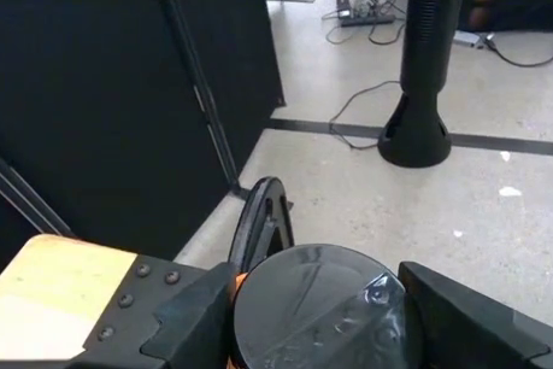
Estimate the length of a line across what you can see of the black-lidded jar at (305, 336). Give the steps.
Actual size ≈ 4.3 cm
Endpoints: (234, 336), (422, 336)
Apparent size = 422 - 234 = 188 px
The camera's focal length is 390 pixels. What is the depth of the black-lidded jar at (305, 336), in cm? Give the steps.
Distance = focal length · actual size / apparent size = 390 · 4.3 / 188 = 8.9 cm
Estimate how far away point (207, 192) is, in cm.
127.0
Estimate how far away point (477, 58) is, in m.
1.711
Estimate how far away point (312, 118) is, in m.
1.622
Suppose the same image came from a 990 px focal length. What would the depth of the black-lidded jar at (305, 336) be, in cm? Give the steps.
Distance = focal length · actual size / apparent size = 990 · 4.3 / 188 = 22.6 cm
